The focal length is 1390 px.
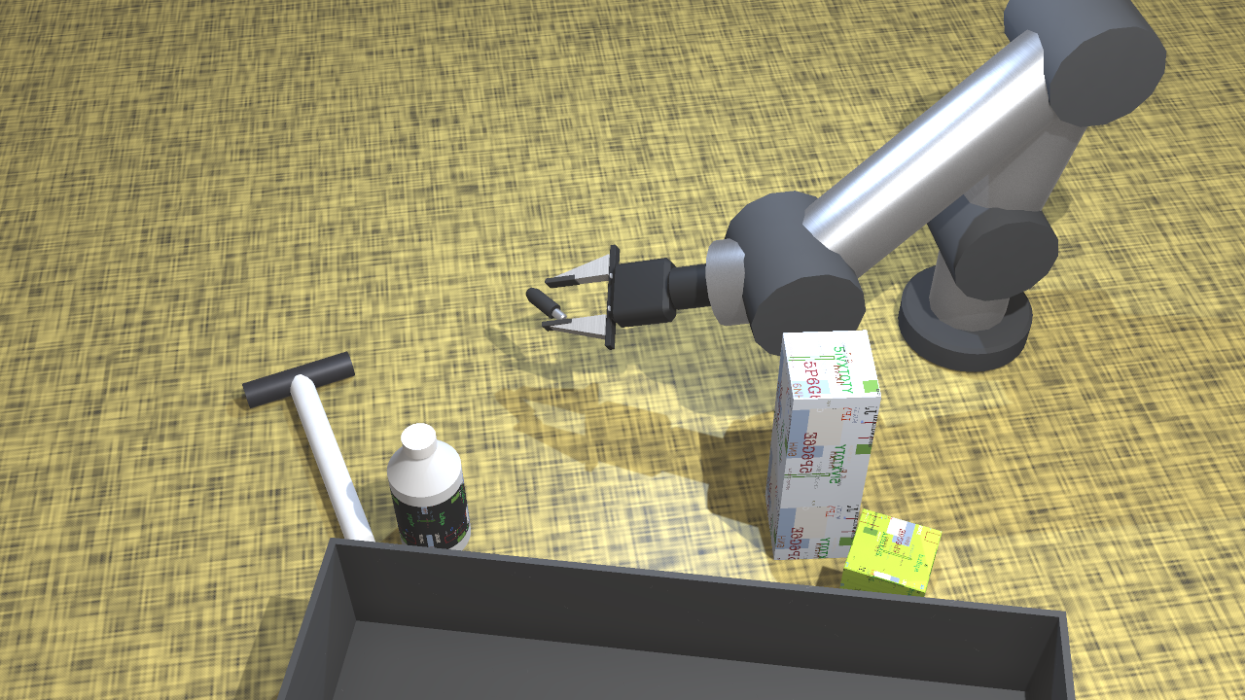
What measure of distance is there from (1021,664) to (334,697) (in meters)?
0.580

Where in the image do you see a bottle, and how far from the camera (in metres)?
[428, 491], 1.211 metres

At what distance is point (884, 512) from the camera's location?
4.322 ft

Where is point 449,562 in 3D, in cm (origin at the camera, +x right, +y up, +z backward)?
(-14.3, -17.6, -115.1)

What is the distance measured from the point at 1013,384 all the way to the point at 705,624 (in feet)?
1.519

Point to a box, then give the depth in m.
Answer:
[820, 442], 1.158 m

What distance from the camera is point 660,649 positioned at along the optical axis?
47.58 inches

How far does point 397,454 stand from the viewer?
1226 millimetres

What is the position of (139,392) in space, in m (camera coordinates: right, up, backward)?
(-0.497, -0.044, -1.430)

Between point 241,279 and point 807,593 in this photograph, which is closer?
point 807,593

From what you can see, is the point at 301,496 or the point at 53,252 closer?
the point at 301,496

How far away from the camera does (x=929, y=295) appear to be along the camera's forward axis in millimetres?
1468

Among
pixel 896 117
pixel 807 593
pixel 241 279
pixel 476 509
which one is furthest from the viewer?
pixel 896 117

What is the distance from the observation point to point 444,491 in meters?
1.217

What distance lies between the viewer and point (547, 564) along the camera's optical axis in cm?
113.6

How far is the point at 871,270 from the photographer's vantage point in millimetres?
1545

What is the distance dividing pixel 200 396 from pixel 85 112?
0.540 meters

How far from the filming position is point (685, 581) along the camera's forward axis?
1128 millimetres

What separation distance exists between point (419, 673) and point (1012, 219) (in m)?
0.683
